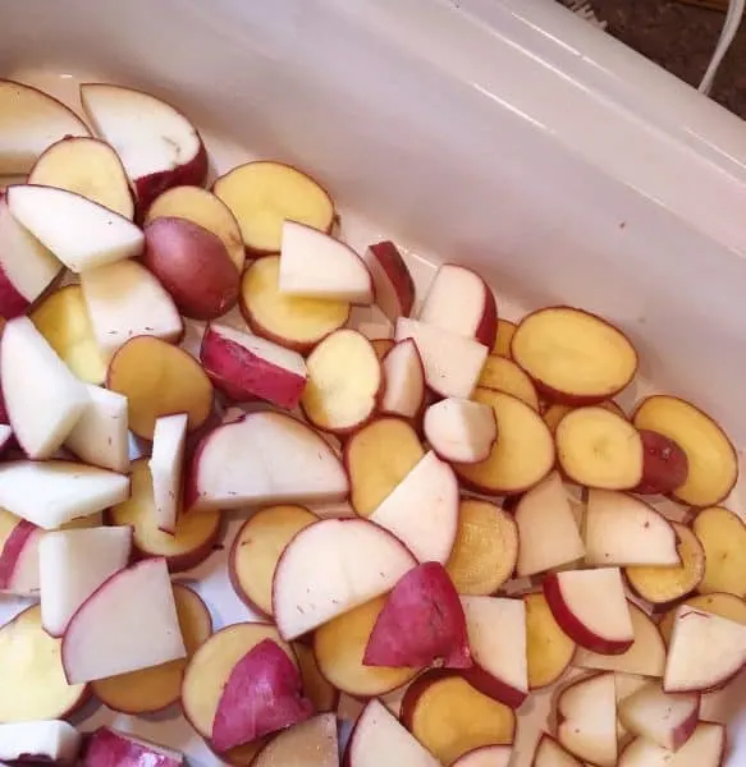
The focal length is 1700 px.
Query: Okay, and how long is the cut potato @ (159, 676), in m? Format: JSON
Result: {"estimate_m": 0.05}
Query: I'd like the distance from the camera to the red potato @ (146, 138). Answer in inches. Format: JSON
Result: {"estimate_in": 25}
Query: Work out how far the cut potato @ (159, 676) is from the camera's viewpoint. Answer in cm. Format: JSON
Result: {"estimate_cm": 59}
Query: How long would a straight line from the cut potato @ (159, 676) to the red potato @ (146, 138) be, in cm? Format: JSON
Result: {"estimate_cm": 20}
